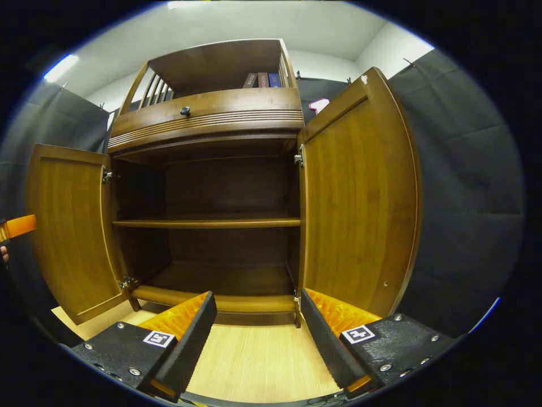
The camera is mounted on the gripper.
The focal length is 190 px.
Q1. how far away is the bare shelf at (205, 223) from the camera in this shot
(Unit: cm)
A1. 43.4 centimetres

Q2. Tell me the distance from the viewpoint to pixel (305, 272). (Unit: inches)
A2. 16.4 inches

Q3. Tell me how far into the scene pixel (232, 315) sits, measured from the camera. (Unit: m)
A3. 0.551 metres

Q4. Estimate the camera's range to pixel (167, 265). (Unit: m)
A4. 0.765 metres

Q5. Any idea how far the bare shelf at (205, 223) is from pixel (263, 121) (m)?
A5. 0.324 metres

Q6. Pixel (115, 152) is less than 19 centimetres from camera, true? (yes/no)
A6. no

